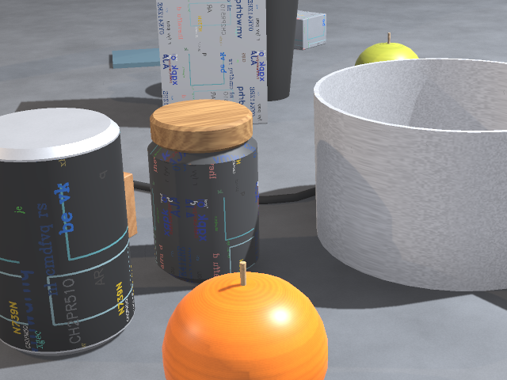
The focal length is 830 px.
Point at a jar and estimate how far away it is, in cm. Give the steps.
Location: (203, 188)
Edge pixels: (150, 193), (257, 189)
Span in the image = √((257 - 150)² + (193 - 189)²) = 107 px
Real span ≈ 6.1 cm
Depth = focal length × real span / span in the image = 830 × 6.1 / 107 = 47.3 cm
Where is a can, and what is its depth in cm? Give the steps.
Location: (62, 232)
Edge pixels: (67, 108), (67, 354)
Span in the image = 354 - 108 = 246 px
Real span ≈ 12.6 cm
Depth = focal length × real span / span in the image = 830 × 12.6 / 246 = 42.5 cm
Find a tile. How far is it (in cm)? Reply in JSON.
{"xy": [135, 58], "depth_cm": 101.0}
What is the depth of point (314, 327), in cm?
34.2
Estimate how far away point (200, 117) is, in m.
0.464
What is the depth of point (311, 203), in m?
0.594
